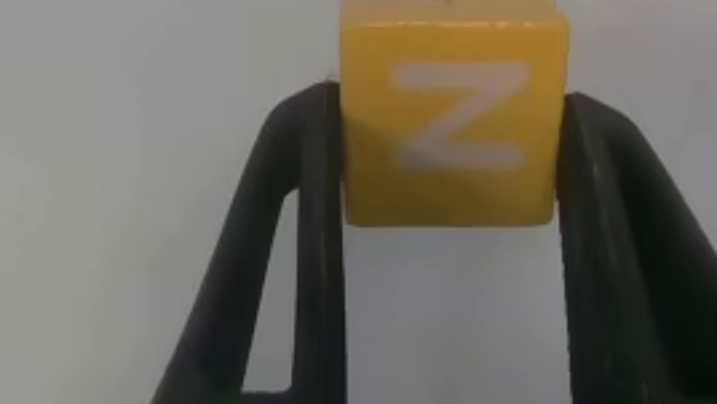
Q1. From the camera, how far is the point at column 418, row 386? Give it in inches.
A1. approx. 8in

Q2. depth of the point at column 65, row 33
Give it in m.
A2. approx. 0.16m

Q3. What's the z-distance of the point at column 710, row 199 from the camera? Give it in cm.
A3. approx. 18cm

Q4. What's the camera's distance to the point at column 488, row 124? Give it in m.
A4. approx. 0.12m

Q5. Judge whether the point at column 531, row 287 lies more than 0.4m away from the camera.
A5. nope

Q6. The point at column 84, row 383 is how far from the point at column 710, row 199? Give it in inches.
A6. approx. 6in

